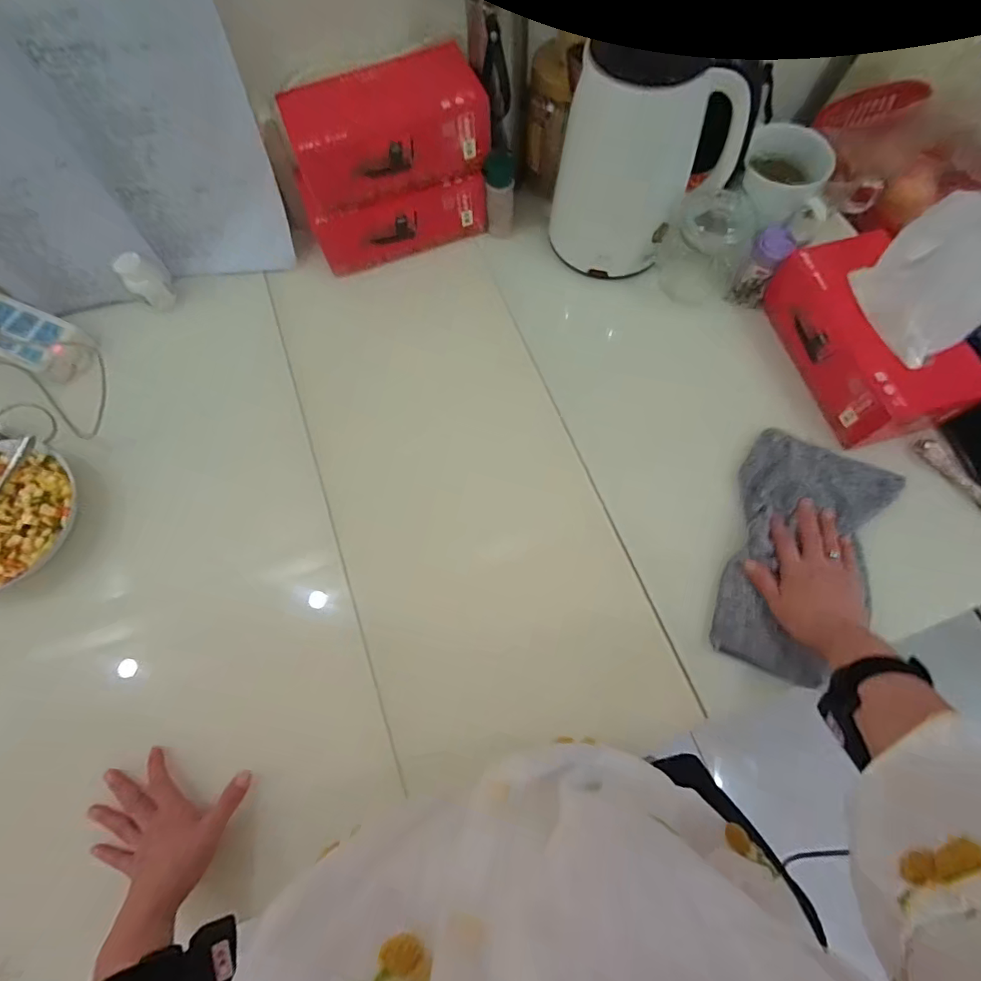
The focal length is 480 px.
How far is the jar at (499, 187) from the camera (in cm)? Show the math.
Endpoints: (499, 149), (499, 237)
Physical size ≈ 12.2 cm
Apparent size = 237 - 149 = 88 px
Distance from the camera = focal length · physical size / apparent size = 480 · 12.2 / 88 = 66.5 cm
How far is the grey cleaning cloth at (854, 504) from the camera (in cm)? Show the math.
Endpoints: (832, 449), (743, 662)
Physical size ≈ 24.8 cm
Apparent size = √((832 - 743)² + (662 - 449)²) = 231 px
Distance from the camera = focal length · physical size / apparent size = 480 · 24.8 / 231 = 51.5 cm
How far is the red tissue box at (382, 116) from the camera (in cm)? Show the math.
Endpoints: (294, 160), (488, 100)
Physical size ≈ 24.7 cm
Apparent size = √((488 - 294)² + (160 - 100)²) = 203 px
Distance from the camera = focal length · physical size / apparent size = 480 · 24.7 / 203 = 58.4 cm
